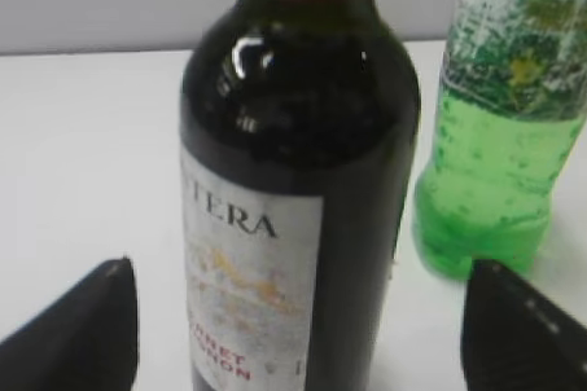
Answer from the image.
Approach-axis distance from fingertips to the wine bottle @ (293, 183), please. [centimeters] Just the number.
2.6

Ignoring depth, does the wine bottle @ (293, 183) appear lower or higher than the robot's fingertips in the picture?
higher

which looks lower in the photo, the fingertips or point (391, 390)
point (391, 390)

